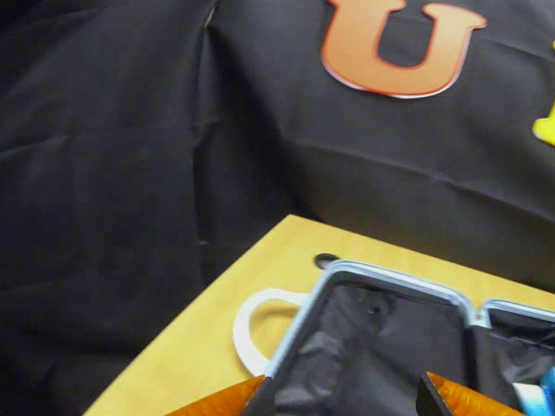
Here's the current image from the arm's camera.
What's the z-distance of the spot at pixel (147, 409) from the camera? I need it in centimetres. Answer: 21.7
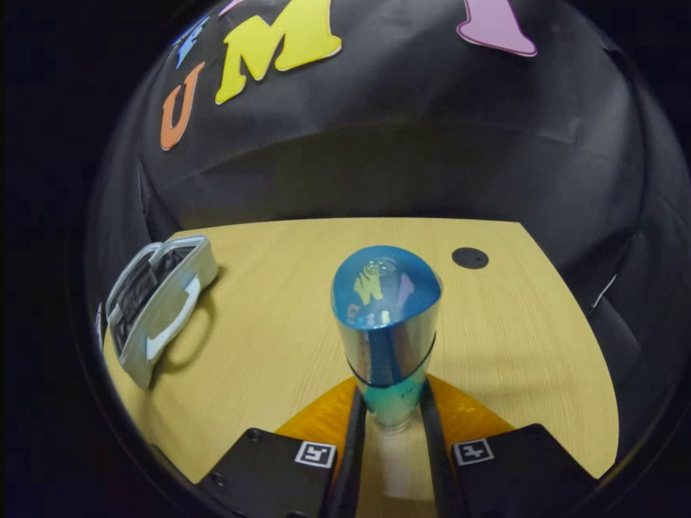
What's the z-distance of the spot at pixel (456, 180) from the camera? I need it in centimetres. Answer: 40.8
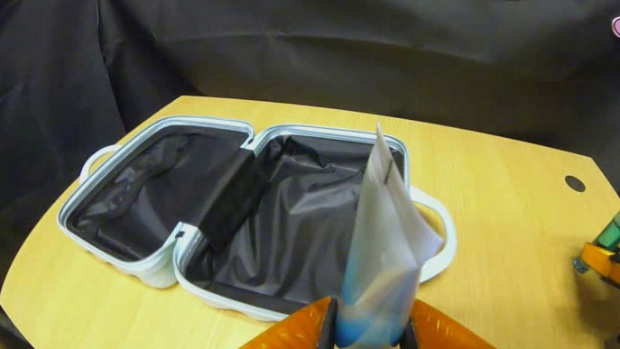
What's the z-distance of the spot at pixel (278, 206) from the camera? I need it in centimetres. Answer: 38.1
